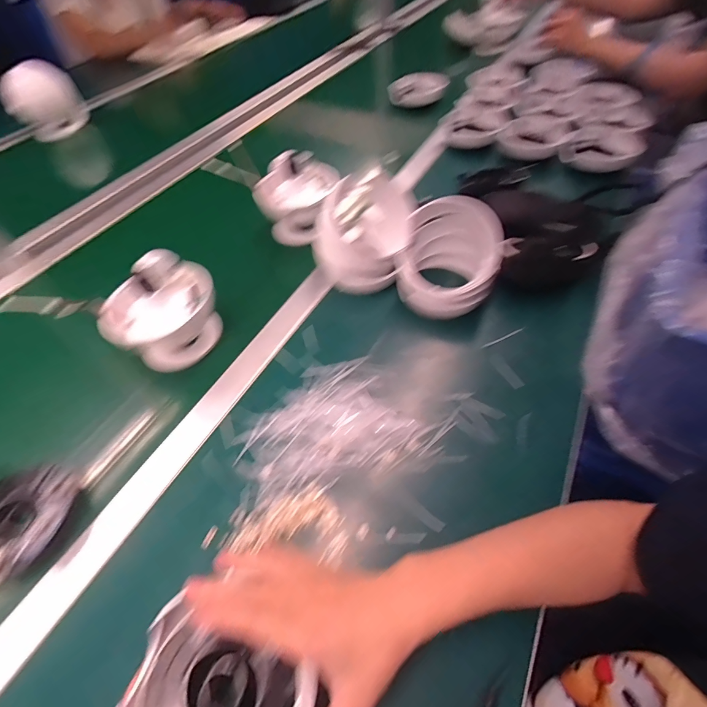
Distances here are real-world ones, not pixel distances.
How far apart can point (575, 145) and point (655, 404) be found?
0.56m

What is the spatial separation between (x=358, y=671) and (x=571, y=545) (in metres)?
0.17

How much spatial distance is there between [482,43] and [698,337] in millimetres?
1227

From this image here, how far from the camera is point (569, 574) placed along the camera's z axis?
10.40 inches

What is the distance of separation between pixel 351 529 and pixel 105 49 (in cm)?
200.8

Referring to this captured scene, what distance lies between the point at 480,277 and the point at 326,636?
1.249 feet

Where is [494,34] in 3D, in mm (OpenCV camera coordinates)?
(414, -933, 1064)

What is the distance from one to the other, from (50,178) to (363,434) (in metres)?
1.14

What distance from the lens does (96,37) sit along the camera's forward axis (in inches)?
55.24

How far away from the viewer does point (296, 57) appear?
1659 mm

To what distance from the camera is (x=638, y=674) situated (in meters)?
0.23

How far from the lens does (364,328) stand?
51.3cm

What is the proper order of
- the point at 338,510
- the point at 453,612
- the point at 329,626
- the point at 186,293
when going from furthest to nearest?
the point at 186,293 → the point at 338,510 → the point at 453,612 → the point at 329,626

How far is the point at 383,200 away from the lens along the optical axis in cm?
50.8

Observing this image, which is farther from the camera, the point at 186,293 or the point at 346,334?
the point at 346,334

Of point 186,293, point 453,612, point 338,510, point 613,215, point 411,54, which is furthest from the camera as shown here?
point 411,54

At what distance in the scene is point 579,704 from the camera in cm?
28.0

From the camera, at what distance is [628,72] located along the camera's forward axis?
86.7 cm

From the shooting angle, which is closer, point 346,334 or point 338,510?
point 338,510

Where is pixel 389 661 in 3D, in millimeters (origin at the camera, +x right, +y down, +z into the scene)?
(22, 189, 224)

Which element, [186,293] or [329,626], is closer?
[329,626]

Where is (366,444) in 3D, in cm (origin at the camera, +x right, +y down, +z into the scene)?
(1.4, 9.5, 37.9)

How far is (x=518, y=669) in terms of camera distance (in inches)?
11.21
